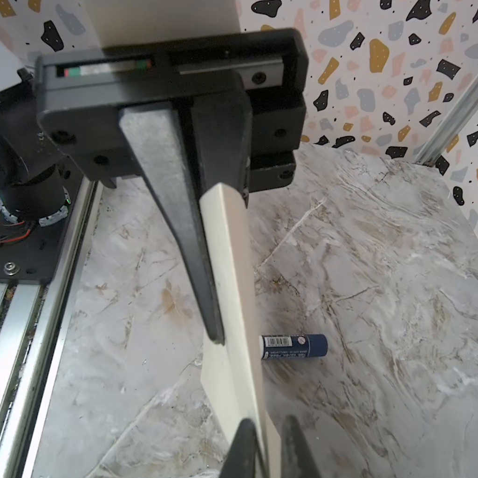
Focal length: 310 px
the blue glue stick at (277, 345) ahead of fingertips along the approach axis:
22 centimetres
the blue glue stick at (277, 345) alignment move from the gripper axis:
1 centimetre right, 16 centimetres down
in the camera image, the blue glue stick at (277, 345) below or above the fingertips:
above
